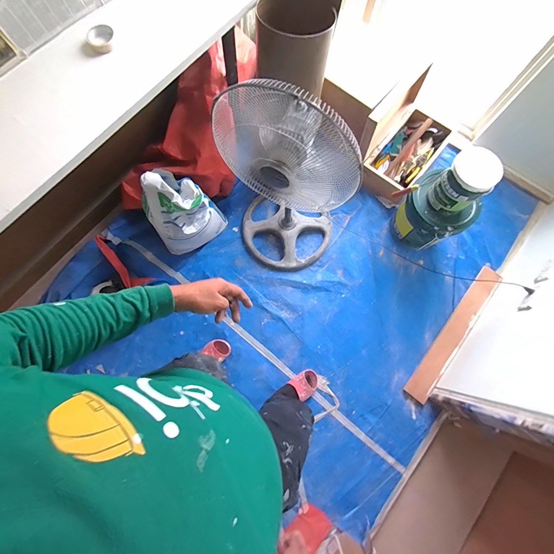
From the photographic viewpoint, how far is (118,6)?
0.983 metres

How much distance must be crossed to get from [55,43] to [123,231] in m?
0.777

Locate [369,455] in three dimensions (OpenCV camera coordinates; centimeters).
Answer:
(42.7, 82.2, 132.7)

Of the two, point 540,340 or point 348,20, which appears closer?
point 540,340

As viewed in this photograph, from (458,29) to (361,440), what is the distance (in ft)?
6.906

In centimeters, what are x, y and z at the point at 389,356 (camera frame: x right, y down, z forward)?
(56.2, 40.0, 144.3)

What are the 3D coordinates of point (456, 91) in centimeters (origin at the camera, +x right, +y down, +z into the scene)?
(101.1, -104.7, 162.9)

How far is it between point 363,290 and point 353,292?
53 millimetres

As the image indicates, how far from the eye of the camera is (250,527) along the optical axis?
9.89 inches

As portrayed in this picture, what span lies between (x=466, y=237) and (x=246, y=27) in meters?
1.488

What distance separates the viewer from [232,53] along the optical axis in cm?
112.4

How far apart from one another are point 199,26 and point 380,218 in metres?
1.219

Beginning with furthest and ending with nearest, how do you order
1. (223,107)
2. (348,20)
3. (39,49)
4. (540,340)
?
(348,20) → (540,340) → (39,49) → (223,107)

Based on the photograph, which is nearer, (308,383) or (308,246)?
(308,383)

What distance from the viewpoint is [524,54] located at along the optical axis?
4.947 feet

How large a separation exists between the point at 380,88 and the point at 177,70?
133.3cm

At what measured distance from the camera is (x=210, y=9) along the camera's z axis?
3.859ft

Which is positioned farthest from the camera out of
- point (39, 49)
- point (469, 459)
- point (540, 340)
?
point (469, 459)

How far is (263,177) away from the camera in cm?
87.6

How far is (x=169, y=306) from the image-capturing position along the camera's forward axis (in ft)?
1.623

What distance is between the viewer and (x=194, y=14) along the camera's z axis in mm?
1157

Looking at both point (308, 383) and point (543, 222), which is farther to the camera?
point (543, 222)

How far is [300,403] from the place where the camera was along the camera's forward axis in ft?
2.970
